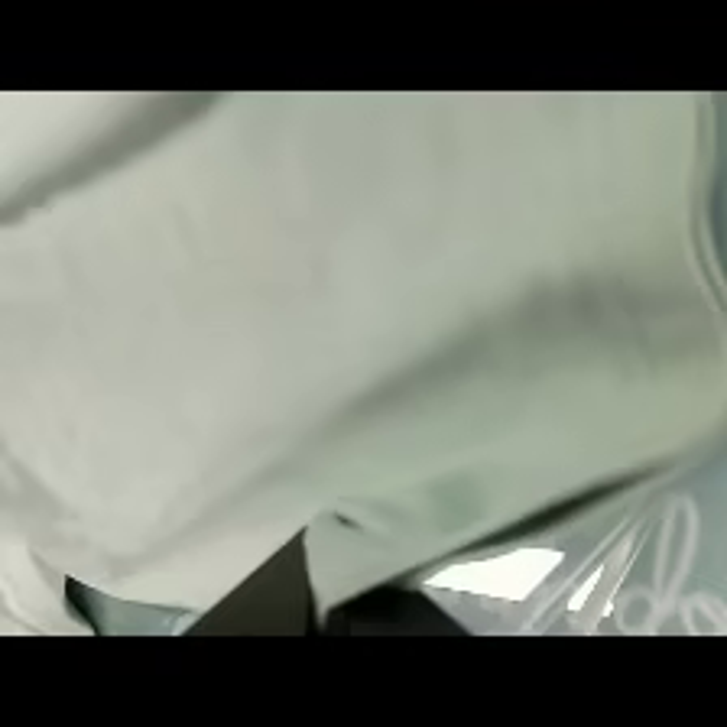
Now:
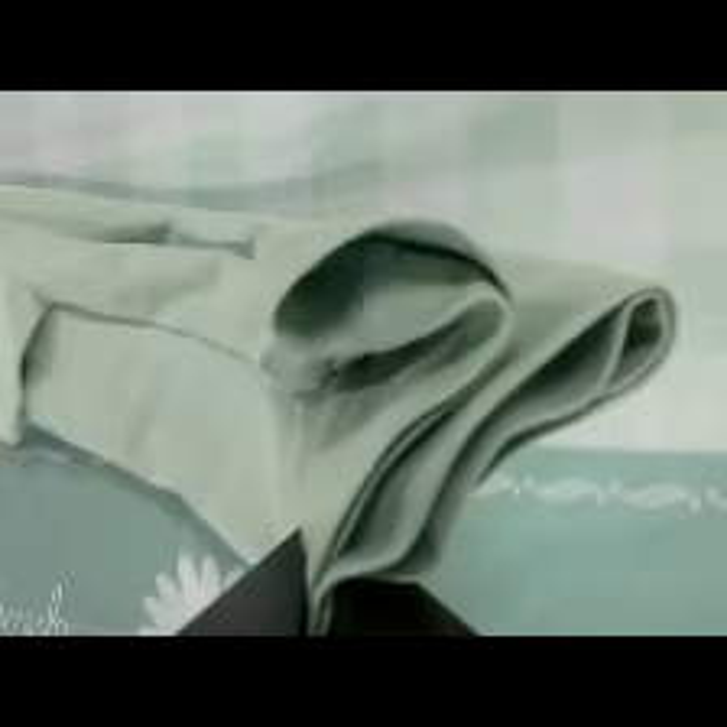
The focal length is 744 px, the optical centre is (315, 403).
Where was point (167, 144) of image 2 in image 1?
out of view
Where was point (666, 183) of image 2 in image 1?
out of view
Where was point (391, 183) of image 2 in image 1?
out of view
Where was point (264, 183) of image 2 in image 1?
out of view
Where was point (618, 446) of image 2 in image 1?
out of view
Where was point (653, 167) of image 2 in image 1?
out of view
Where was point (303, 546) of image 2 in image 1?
on the gripper
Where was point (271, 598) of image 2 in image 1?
on the gripper
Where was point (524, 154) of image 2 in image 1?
out of view
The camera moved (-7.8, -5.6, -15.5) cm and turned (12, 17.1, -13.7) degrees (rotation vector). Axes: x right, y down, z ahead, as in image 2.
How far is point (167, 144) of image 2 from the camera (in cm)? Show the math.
Same point in image 1: out of view, so can't triangulate
Estimated depth ≈ 40.5 cm
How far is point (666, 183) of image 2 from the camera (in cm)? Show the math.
Same point in image 1: out of view, so can't triangulate
Estimated depth ≈ 28.0 cm
